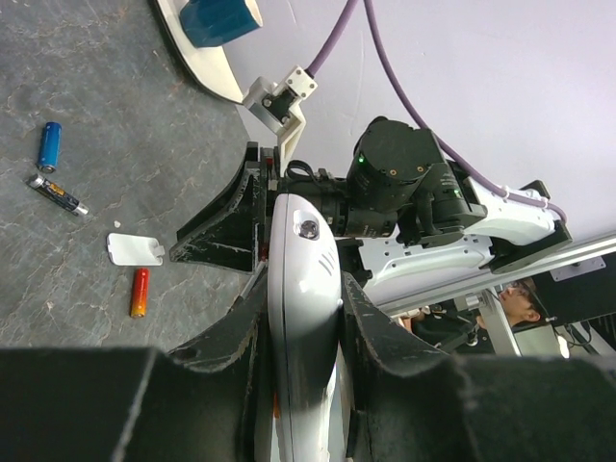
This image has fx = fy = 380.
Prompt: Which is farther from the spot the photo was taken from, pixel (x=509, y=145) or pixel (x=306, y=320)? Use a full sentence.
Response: Of pixel (x=509, y=145) and pixel (x=306, y=320), the more distant from the viewpoint is pixel (x=509, y=145).

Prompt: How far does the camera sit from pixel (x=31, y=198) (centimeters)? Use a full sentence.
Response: The distance between the camera and pixel (x=31, y=198) comes out to 26 cm.

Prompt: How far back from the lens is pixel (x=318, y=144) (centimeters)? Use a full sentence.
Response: Along the camera's viewing axis, pixel (x=318, y=144) is 78 cm out.

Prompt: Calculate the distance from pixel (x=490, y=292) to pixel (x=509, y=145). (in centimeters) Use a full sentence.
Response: Taking depth into account, pixel (x=490, y=292) and pixel (x=509, y=145) are 46 cm apart.

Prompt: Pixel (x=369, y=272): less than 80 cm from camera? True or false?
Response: true

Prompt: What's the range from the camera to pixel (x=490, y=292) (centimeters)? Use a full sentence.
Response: From where the picture was taken, pixel (x=490, y=292) is about 104 cm away.

